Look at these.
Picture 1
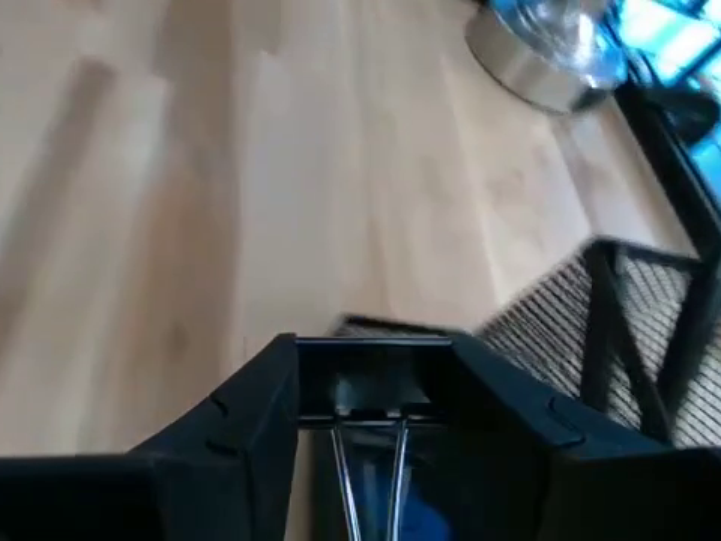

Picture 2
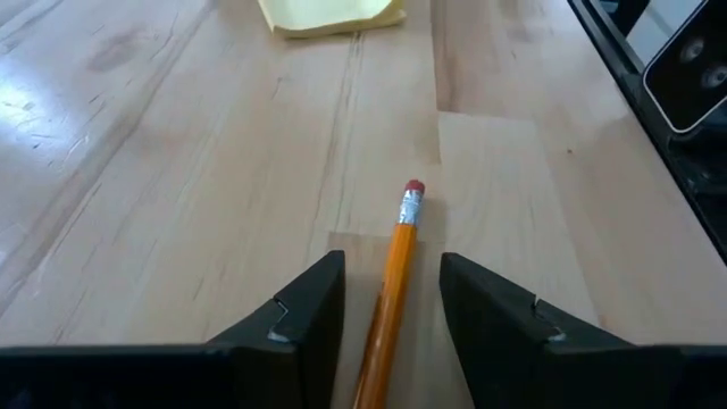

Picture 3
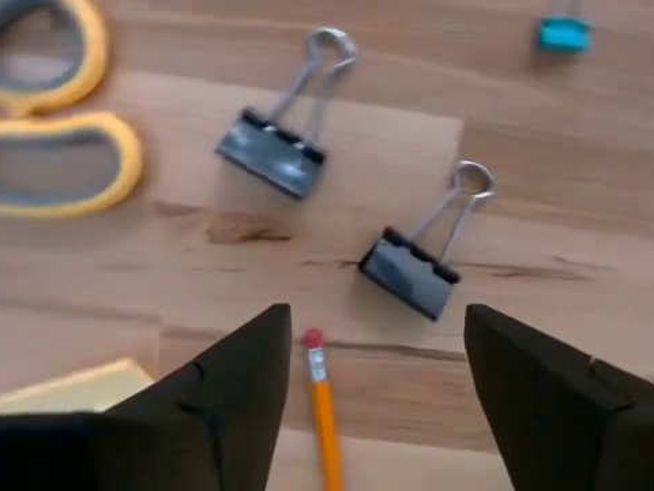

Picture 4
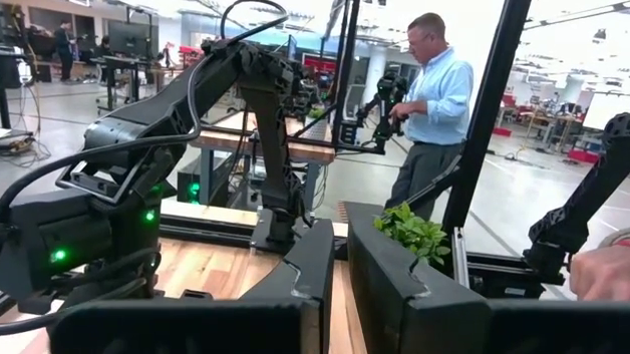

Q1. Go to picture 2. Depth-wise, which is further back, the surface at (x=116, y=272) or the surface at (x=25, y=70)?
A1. surface at (x=25, y=70)

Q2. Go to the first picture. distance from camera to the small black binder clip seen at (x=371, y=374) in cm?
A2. 9.8

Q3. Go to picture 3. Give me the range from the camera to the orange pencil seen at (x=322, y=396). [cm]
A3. 17.6

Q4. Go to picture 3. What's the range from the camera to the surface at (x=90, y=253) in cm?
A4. 16.7

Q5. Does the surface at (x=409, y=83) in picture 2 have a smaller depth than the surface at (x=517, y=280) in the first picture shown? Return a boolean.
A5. True

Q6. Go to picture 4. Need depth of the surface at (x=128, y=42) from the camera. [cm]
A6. 472.8

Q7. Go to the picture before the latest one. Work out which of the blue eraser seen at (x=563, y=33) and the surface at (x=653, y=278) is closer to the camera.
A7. blue eraser seen at (x=563, y=33)

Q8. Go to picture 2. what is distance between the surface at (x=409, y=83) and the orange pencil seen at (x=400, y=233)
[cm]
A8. 8.7

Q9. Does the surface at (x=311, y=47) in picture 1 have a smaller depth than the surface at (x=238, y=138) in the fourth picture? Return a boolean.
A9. True

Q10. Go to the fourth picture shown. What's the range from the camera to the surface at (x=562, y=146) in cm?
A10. 487.3

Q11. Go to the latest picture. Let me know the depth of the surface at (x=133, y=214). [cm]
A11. 28.5

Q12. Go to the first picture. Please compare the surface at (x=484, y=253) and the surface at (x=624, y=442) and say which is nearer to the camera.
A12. surface at (x=624, y=442)

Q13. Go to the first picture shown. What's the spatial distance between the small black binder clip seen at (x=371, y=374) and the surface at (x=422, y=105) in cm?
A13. 26.7

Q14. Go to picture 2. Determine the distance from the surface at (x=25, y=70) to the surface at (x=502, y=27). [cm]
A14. 23.5

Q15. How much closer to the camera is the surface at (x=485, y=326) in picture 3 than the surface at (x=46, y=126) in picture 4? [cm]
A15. 389.2

